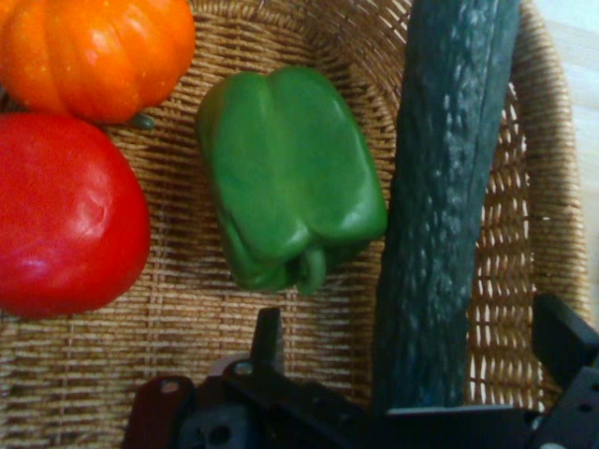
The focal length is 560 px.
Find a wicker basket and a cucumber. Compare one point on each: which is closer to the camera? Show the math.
Wicker basket: pixel (73, 369), depth ≈ 23.6 cm
Cucumber: pixel (460, 41), depth ≈ 17.9 cm
Compare the depths: 17.9 < 23.6
Answer: cucumber
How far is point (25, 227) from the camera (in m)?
0.182
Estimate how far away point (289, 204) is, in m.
0.197
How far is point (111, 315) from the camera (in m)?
0.242
